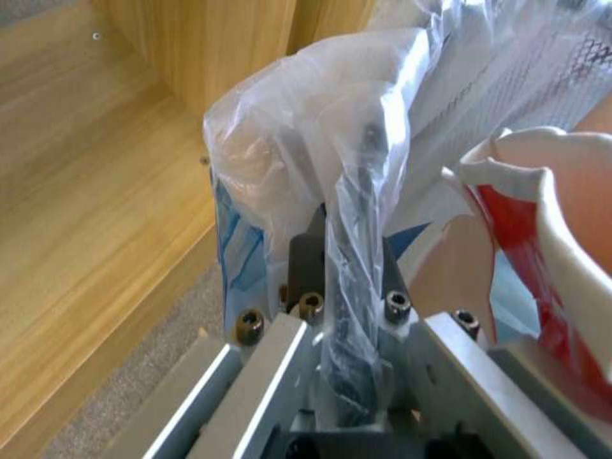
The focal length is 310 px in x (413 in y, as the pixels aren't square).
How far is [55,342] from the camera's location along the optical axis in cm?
30.3

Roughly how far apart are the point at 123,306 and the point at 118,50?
0.323 m

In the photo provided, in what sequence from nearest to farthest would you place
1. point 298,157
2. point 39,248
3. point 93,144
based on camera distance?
point 298,157, point 39,248, point 93,144

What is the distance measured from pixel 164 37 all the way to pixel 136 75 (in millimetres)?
63

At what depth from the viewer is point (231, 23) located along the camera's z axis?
1.274 feet

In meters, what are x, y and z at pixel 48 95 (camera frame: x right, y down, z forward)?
(-0.341, -0.136, 0.410)

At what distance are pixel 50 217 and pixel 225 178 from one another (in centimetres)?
32.7

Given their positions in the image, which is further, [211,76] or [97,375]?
[211,76]

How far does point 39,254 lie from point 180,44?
276 mm

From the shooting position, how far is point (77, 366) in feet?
0.994

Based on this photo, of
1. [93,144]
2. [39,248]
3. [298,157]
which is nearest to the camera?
[298,157]

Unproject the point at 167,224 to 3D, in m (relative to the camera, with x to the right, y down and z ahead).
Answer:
(-0.174, -0.007, 0.395)

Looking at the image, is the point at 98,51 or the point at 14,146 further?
the point at 98,51

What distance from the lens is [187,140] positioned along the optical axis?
45.9 centimetres

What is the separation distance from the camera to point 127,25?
0.497m

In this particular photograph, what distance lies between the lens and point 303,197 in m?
0.131

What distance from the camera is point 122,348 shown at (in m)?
0.376

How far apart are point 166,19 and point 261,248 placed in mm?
428

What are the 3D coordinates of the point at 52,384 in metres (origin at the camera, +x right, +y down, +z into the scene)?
(-0.237, 0.109, 0.290)

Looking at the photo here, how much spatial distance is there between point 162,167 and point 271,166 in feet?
1.128

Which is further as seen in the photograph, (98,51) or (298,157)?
(98,51)

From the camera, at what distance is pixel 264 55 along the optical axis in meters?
0.378

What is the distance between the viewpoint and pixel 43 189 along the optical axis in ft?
1.178
